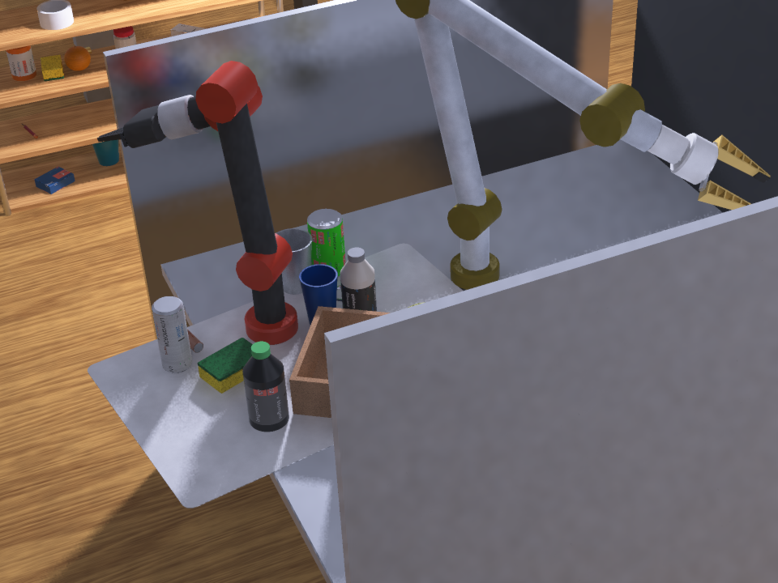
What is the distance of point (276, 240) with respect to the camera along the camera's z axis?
2.357 metres

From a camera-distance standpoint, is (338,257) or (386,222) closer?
(338,257)

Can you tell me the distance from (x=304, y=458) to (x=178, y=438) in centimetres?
21.6

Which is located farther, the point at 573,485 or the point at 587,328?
the point at 573,485

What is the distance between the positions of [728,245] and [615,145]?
119.5 cm

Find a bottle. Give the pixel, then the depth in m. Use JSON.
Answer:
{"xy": [358, 282], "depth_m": 2.391}

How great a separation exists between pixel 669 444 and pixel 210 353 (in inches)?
34.01

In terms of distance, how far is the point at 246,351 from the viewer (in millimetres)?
2354

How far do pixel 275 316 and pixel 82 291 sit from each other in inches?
53.57

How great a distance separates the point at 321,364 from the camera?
2366 mm

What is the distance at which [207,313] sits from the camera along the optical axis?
250.4 cm

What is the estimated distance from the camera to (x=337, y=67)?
8.914 ft

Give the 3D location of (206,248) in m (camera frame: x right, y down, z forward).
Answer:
(-0.379, -0.088, 2.825)

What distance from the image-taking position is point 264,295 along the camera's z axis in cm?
237.4

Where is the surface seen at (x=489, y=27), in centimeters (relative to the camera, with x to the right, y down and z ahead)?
(15.9, -41.9, 216.0)

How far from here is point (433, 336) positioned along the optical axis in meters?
1.630

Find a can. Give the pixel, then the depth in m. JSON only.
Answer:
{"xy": [327, 238], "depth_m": 2.511}

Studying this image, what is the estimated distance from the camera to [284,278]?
8.257 feet

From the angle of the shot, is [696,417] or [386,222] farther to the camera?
[386,222]
